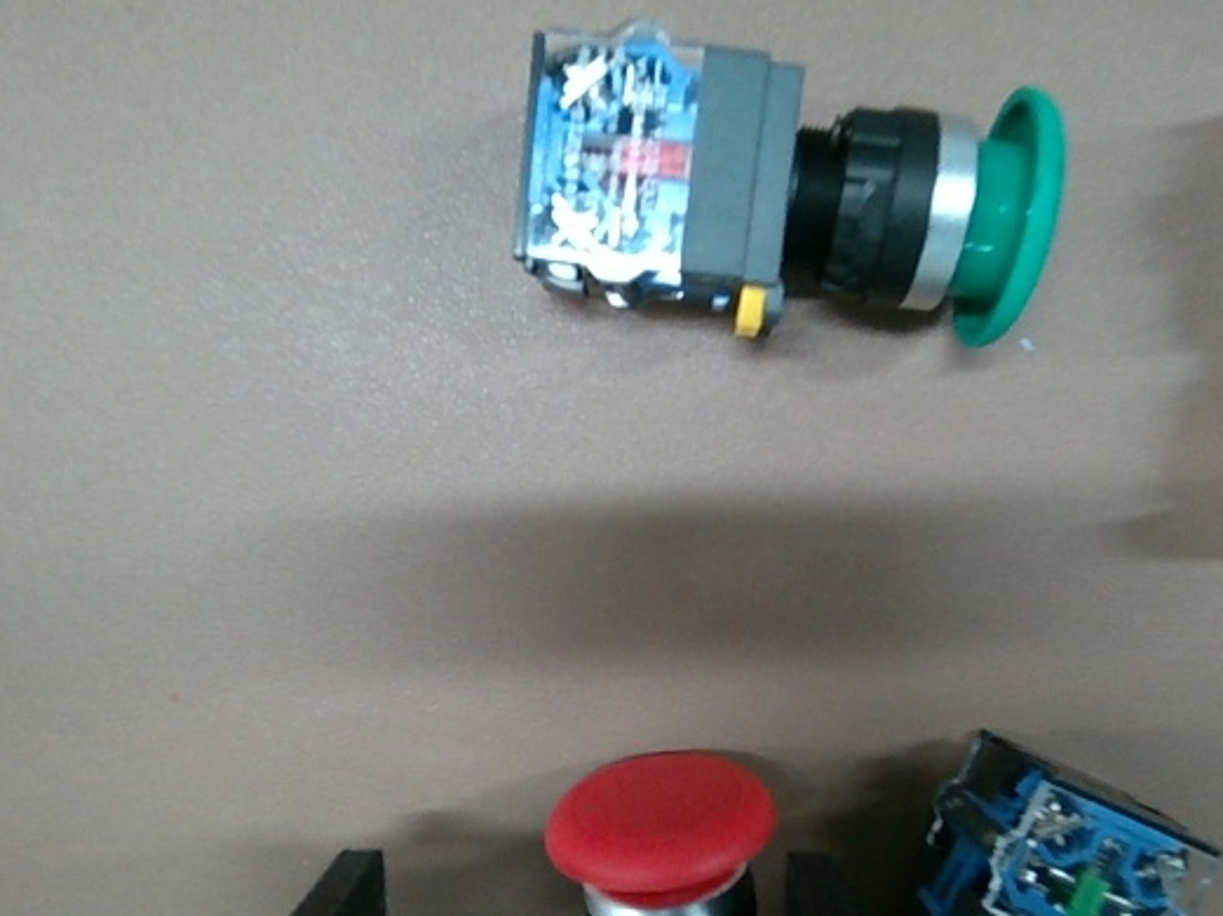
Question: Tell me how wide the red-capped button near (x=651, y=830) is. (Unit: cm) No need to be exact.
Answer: 4 cm

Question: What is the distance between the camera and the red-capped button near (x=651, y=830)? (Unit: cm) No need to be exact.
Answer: 15 cm

